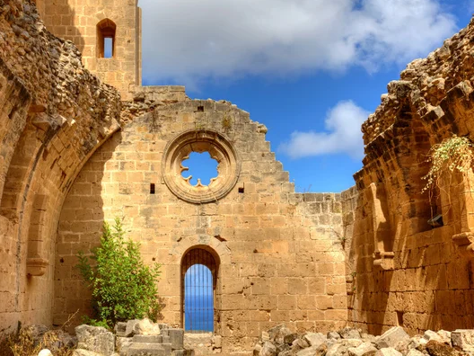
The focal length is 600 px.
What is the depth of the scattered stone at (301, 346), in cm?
1042.2
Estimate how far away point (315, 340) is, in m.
10.20
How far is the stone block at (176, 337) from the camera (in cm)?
1035.2
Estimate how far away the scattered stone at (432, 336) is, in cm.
726.2
